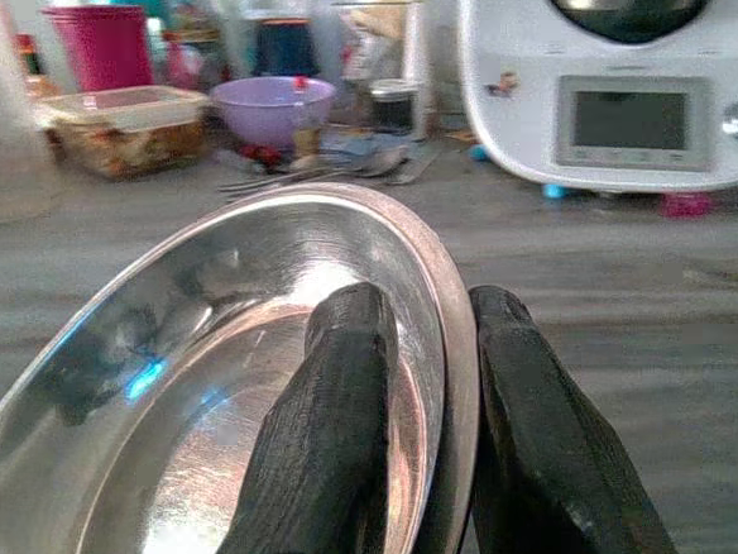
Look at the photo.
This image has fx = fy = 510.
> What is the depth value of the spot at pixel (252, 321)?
17.1cm
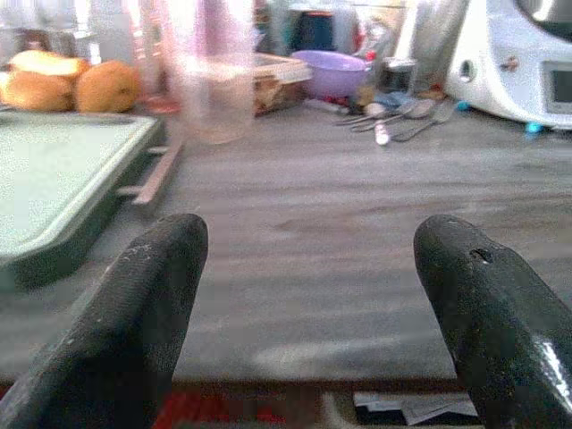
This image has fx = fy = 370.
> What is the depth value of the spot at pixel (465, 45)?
59.1cm
